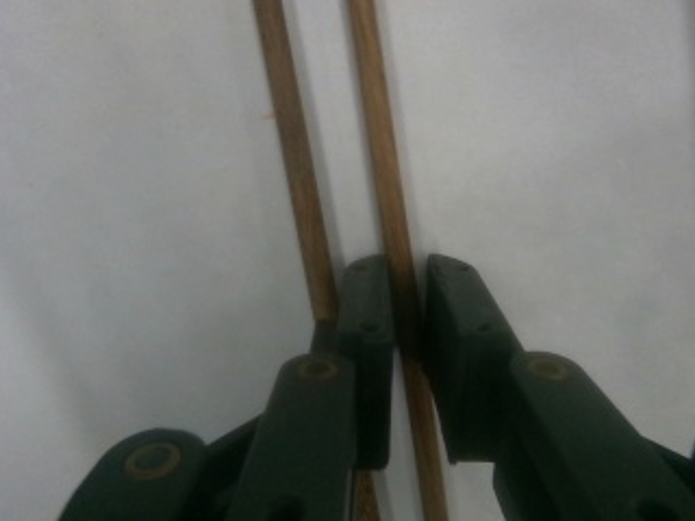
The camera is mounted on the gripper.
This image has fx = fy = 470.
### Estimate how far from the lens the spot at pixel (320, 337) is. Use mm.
roughly 82 millimetres

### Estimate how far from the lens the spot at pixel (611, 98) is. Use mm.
roughly 100 millimetres

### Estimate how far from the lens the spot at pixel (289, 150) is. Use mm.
roughly 102 millimetres

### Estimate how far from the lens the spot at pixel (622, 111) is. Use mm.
roughly 101 millimetres

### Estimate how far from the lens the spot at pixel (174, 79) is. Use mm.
roughly 99 millimetres

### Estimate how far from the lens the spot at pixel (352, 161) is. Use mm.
roughly 103 millimetres

